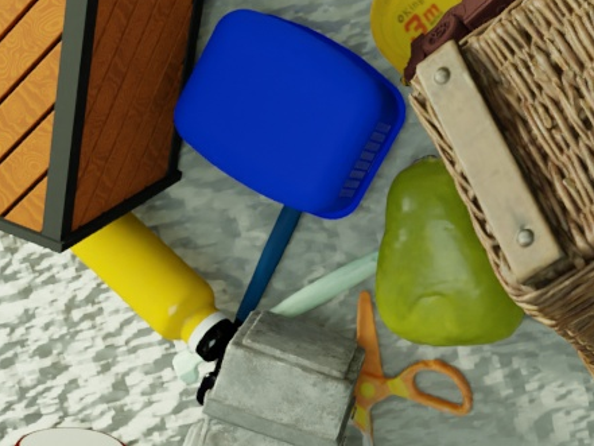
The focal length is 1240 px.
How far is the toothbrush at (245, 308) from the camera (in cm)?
76.8
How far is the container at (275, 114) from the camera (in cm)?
69.7
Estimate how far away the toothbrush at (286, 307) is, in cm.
75.5
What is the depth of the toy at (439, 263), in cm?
70.5
